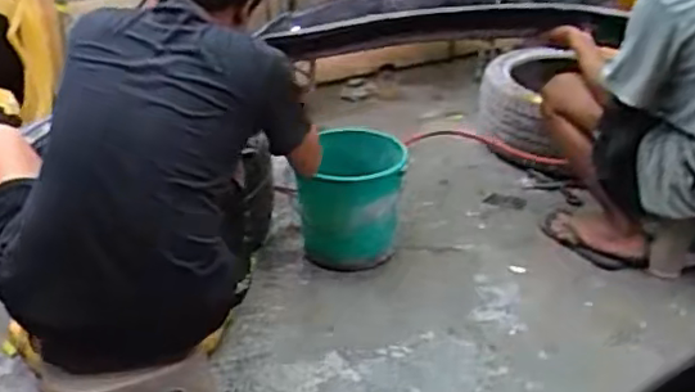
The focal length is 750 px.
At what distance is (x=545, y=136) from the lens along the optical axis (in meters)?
2.14

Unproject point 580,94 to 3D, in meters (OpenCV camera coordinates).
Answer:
(0.544, -0.238, 1.754)

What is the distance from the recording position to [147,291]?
3.850 ft

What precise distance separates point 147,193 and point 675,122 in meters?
1.13

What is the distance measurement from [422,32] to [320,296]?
73.9 centimetres

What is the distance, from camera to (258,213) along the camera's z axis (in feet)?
6.30

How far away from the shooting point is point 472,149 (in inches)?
89.55

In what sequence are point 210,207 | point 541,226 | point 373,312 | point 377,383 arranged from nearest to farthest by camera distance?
point 210,207
point 377,383
point 373,312
point 541,226

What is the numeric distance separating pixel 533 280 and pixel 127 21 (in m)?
1.06

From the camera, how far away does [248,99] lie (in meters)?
1.20

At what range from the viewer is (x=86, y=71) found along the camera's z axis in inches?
48.76

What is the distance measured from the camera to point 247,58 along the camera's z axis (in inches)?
50.52

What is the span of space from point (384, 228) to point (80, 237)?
779 millimetres

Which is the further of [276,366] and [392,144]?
[392,144]

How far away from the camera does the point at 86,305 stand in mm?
1179

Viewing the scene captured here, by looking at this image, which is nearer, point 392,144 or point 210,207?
point 210,207

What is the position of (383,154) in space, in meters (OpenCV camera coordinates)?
(0.086, -0.099, 1.801)

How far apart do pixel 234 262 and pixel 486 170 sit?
1.26 m

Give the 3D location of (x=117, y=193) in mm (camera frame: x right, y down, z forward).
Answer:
(-356, -4, 1162)

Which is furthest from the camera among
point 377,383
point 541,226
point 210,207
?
point 541,226

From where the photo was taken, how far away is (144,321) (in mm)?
1188

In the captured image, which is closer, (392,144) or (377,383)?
(377,383)

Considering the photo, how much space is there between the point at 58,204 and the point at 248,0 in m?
0.50
